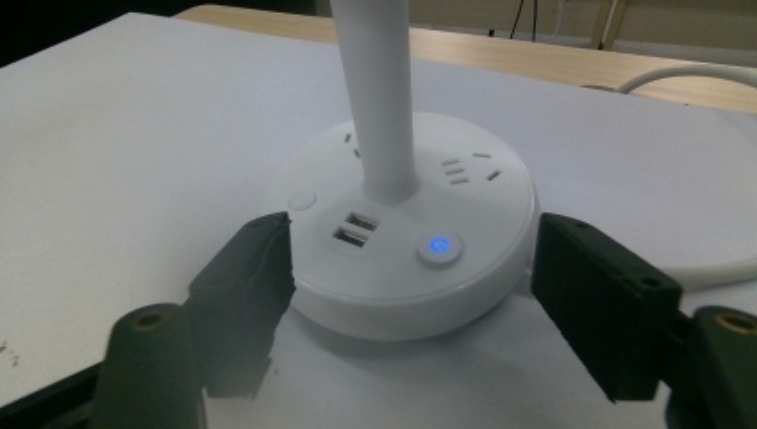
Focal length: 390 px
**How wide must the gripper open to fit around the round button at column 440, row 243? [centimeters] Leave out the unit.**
1.5

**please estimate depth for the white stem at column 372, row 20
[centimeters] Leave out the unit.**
10.6

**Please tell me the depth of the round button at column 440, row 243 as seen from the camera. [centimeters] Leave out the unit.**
13.4

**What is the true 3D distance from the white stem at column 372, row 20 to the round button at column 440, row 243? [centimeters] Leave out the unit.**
7.3

